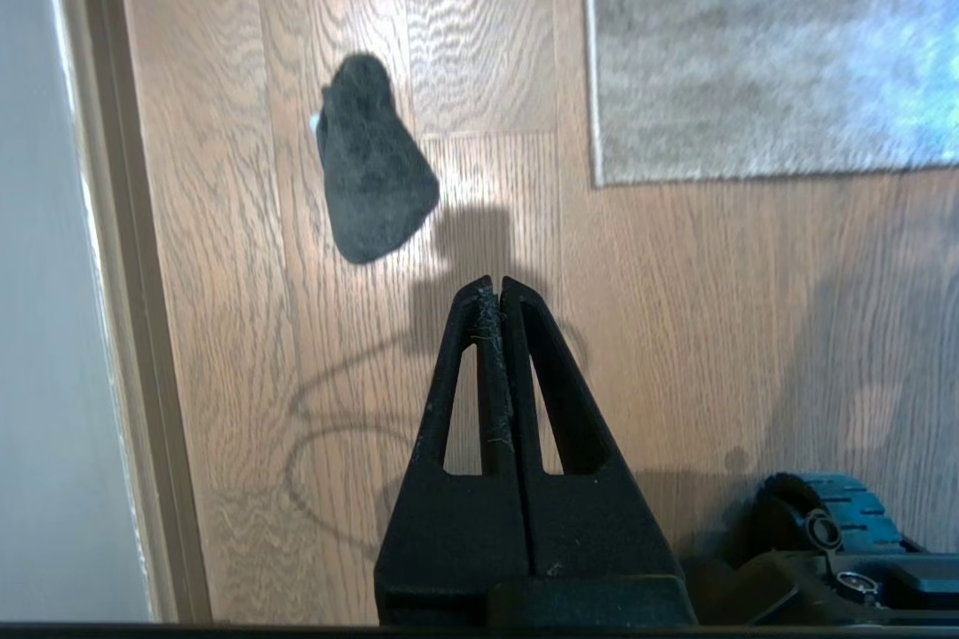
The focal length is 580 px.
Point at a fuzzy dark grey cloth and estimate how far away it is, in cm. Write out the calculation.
Location: (381, 183)
Opposite edges: (327, 87), (402, 244)
Size in the image = sqrt((402 - 327)^2 + (244 - 87)^2) = 174 px
Actual size: about 14.4 cm
Distance = focal length * actual size / size in the image = 580 * 14.4 / 174 = 48.0 cm
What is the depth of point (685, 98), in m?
0.502
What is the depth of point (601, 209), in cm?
52.7
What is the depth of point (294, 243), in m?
0.528
